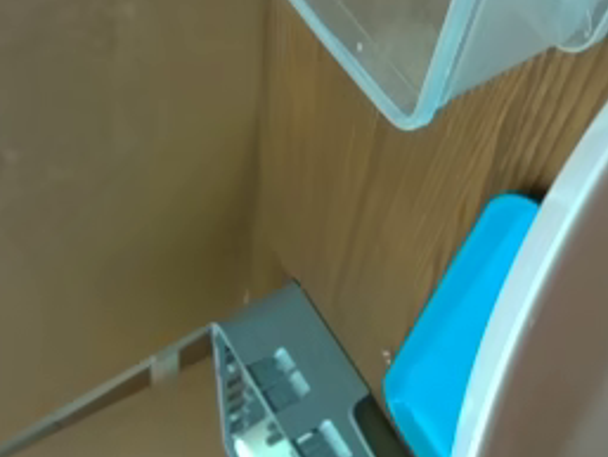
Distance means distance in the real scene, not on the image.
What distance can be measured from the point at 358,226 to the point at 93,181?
246mm

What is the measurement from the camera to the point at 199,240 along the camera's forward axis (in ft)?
3.104

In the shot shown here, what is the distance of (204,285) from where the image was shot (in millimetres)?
1065

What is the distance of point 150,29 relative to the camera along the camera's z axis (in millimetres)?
618

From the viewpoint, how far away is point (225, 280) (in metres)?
1.095

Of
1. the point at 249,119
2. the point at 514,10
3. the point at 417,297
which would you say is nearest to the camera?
the point at 514,10

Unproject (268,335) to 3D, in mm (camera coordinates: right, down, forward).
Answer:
(-35, 118, 863)

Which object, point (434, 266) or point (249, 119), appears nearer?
point (434, 266)

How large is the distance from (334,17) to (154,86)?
360 millimetres

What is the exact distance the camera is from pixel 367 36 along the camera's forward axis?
0.338 metres

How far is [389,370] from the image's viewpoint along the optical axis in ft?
2.355

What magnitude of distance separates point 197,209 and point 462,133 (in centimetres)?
46.6

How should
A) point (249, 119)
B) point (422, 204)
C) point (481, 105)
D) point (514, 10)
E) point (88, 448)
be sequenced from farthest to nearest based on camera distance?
point (88, 448) → point (249, 119) → point (422, 204) → point (481, 105) → point (514, 10)

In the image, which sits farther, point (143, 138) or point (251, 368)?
point (251, 368)

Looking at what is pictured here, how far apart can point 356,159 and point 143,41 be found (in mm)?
185

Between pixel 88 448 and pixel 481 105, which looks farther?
pixel 88 448

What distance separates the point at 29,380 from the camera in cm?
99.0

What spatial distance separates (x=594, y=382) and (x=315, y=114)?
573mm

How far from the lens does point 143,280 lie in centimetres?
94.9

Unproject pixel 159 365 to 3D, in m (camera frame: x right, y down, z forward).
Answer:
(-0.208, 0.205, 1.193)

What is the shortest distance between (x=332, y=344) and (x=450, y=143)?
0.419 meters

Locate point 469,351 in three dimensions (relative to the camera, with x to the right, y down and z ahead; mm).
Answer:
(126, 93, 569)

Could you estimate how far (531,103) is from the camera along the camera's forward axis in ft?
1.310
